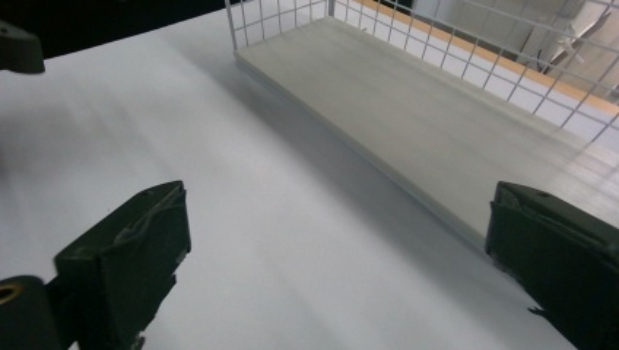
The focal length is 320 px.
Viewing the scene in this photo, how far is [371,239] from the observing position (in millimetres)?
229

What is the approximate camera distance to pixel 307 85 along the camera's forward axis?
0.33 m

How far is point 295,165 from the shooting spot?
276mm

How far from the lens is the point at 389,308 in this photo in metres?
0.20

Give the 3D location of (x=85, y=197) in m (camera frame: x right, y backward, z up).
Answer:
(-0.180, -0.254, -0.019)

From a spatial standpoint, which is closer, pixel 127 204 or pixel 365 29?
pixel 127 204

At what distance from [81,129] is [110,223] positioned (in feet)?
1.00

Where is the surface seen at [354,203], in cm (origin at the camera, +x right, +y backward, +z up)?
(3.5, -25.0, -2.3)

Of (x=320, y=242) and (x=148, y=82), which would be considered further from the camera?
(x=148, y=82)

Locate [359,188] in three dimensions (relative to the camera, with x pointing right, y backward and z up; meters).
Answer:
(0.041, -0.259, -0.012)

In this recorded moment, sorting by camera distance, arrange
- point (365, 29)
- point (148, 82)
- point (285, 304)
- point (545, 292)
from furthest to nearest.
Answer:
point (365, 29) → point (148, 82) → point (285, 304) → point (545, 292)

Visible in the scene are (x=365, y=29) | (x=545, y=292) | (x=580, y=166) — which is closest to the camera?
(x=545, y=292)

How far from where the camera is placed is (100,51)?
1.313 feet

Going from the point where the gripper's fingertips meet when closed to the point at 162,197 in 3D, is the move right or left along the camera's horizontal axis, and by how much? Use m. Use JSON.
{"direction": "left", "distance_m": 0.045}

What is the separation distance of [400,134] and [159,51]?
0.32 meters

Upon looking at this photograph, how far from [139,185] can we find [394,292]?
0.21 meters

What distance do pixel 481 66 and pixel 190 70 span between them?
337 mm

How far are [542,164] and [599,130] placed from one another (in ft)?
0.35

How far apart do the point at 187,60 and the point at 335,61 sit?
7.11 inches

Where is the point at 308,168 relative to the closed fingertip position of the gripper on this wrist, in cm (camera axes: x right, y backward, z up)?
(-0.9, -16.1, 1.2)

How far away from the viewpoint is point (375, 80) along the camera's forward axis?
33.0cm

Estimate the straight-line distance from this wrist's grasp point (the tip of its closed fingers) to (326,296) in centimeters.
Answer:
11.5

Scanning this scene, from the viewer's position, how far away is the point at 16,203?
249 mm

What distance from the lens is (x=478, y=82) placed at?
0.34 metres

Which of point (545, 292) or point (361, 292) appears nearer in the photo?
point (545, 292)

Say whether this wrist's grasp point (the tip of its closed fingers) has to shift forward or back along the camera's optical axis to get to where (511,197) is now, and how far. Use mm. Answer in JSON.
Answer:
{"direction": "back", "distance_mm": 32}

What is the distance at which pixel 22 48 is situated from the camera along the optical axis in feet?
0.49
